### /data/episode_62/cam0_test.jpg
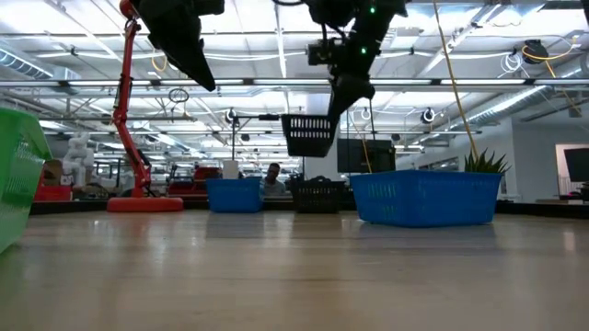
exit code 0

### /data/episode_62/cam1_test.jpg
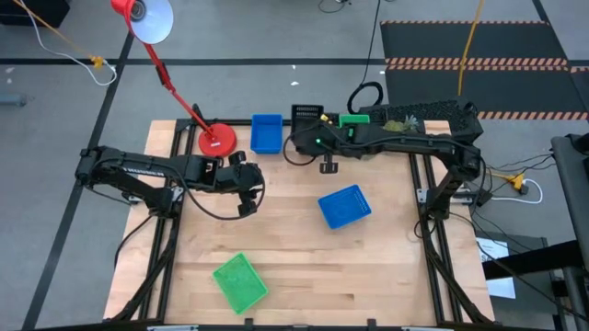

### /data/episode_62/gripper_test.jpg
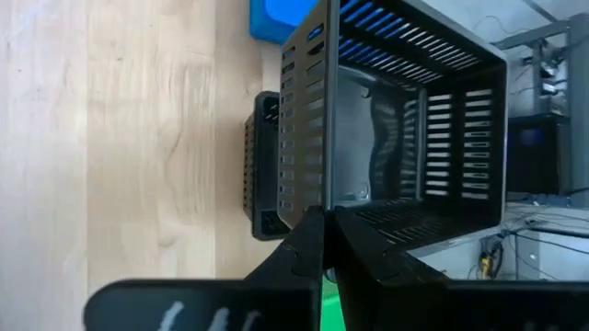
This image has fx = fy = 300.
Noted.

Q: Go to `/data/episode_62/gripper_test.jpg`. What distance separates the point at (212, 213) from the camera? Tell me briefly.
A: Roughly 26.1 centimetres.
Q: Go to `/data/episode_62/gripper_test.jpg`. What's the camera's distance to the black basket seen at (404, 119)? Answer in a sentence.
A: I'd say 23.0 centimetres.
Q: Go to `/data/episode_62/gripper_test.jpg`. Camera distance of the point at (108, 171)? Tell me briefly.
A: Somewhere near 21.9 centimetres.
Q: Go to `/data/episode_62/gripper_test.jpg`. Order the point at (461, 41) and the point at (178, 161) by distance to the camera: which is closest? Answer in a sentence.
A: It looks like the point at (461, 41) is nearer.
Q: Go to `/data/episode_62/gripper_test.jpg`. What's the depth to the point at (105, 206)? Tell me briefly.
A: 21.8 centimetres from the camera.
